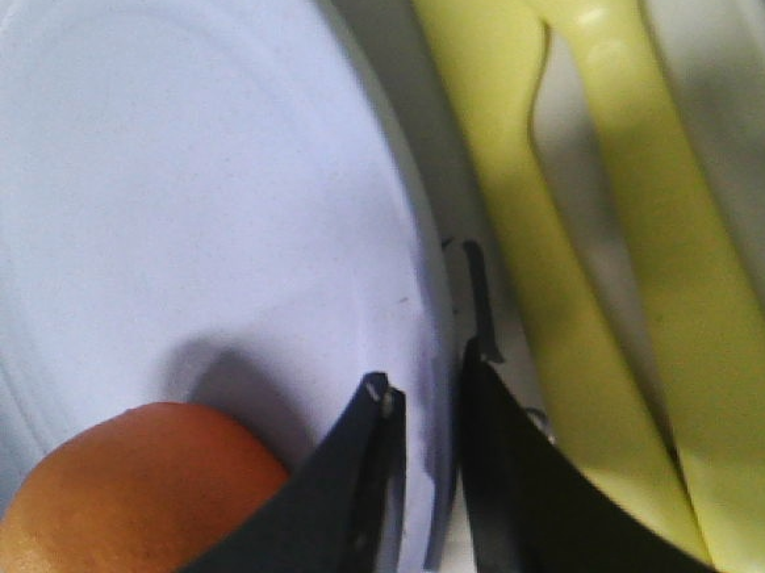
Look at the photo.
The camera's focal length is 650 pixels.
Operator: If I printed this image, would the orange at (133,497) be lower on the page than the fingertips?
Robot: yes
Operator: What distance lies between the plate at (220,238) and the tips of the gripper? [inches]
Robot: 2.9
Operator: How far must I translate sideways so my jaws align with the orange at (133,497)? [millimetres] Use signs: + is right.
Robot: -60
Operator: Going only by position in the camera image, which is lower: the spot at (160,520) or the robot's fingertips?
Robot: the spot at (160,520)
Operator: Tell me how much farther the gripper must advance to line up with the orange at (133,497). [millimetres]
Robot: 6
